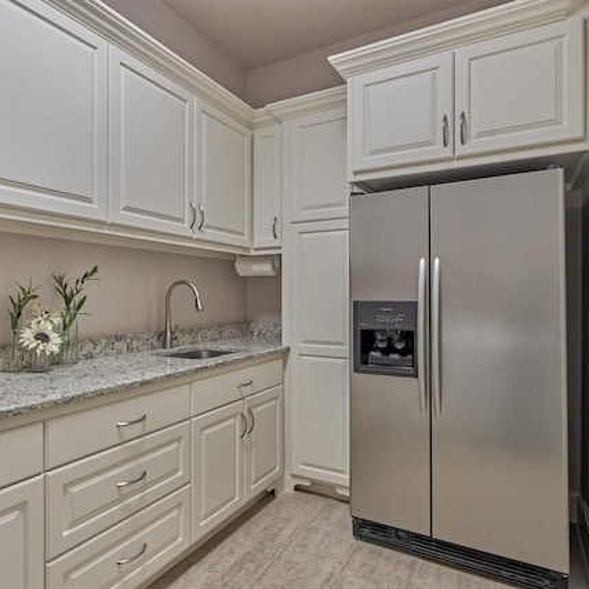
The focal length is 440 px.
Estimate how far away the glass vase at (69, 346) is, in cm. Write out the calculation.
Endpoints: (75, 322), (67, 365)
True size: about 18.6 cm
Size in pixels = sqrt((75 - 67)^2 + (365 - 322)^2) = 44 px
Distance from the camera = focal length * true size / size in pixels = 440 * 18.6 / 44 = 186.0 cm
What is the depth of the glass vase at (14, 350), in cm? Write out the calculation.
Endpoints: (15, 329), (12, 372)
True size: about 16.8 cm
Size in pixels = sqrt((15 - 12)^2 + (372 - 329)^2) = 43 px
Distance from the camera = focal length * true size / size in pixels = 440 * 16.8 / 43 = 171.9 cm
